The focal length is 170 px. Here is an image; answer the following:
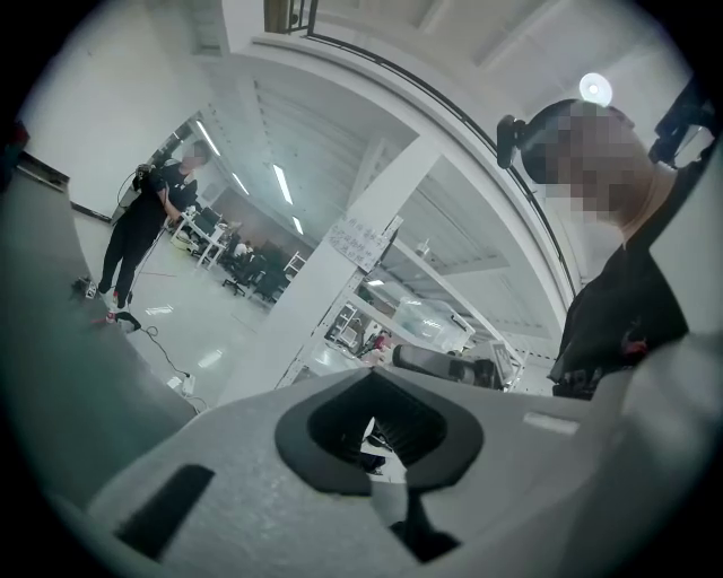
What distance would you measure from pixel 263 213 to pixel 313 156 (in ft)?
9.081

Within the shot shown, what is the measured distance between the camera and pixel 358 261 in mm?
862

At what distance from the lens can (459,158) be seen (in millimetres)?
1083

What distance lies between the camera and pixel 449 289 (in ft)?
3.640

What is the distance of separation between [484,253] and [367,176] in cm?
181.1

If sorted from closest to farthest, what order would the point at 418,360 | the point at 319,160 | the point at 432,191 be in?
1. the point at 418,360
2. the point at 432,191
3. the point at 319,160

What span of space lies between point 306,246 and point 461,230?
3.681m

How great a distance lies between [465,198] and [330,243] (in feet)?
4.112

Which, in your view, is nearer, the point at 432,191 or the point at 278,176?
the point at 432,191

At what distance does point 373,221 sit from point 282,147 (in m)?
2.946

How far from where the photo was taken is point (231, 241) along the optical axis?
3.998m

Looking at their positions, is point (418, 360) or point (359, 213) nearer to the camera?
point (418, 360)

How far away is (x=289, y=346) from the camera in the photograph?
75.6 centimetres

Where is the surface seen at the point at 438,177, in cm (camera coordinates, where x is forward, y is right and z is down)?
(124.3, 63.1, -93.6)

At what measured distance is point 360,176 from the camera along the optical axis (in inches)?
74.94

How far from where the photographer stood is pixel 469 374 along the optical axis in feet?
0.622

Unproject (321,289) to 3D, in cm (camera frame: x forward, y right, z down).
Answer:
(80.8, -20.8, 1.0)

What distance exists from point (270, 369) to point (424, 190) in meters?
2.200

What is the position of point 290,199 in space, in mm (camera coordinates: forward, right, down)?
(3230, -1563, -1877)

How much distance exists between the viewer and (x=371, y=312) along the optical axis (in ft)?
3.184

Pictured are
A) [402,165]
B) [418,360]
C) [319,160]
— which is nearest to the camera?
[418,360]

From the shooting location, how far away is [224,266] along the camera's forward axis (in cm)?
401.7

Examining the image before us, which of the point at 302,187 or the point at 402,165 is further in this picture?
the point at 302,187
